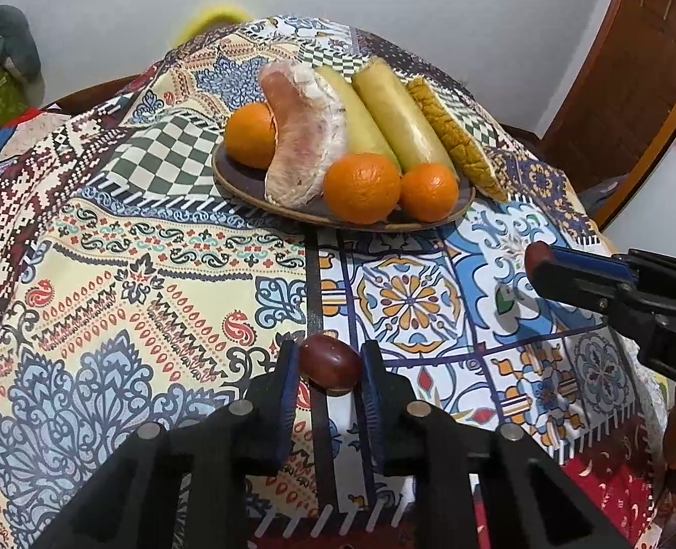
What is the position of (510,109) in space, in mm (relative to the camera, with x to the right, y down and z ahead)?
(1140, -1086, 1589)

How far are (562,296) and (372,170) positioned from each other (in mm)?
105

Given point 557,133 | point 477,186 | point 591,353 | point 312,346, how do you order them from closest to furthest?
point 312,346, point 591,353, point 477,186, point 557,133

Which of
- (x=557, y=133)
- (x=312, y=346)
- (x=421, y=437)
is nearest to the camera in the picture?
(x=421, y=437)

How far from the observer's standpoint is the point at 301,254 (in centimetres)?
16.2

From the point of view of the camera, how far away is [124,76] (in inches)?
34.45

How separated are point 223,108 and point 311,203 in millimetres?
187

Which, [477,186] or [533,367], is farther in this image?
[477,186]

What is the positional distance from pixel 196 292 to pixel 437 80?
1.693 ft

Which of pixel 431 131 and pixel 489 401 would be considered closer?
pixel 489 401

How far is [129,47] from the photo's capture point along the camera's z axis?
779mm

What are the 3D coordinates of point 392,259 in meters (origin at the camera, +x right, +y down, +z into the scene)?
(0.030, -0.008, 0.171)

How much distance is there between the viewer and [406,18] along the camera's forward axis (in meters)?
1.019

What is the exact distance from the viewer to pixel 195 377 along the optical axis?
112 millimetres

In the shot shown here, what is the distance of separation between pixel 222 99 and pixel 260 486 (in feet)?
1.056

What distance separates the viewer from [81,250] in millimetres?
121

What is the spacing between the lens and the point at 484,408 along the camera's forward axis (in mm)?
124

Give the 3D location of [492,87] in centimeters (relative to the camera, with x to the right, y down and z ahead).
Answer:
(92.9, -111.6, 143.1)

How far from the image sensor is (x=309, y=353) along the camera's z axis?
11.8 centimetres

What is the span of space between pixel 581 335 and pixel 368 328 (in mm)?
148

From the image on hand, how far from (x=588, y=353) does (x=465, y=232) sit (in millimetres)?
121

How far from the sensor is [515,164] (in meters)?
0.272
